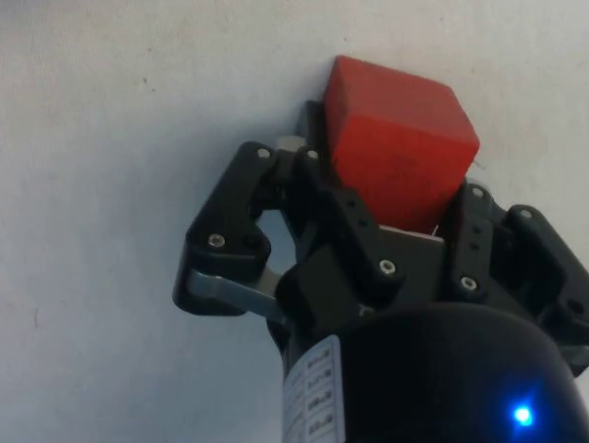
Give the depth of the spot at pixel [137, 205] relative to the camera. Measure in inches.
11 inches
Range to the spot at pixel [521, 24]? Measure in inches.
9 inches
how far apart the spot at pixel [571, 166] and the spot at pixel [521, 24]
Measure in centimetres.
8 centimetres
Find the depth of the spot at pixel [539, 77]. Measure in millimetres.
255 millimetres
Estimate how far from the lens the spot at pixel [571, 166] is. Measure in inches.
11 inches
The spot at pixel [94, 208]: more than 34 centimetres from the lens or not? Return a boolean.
False
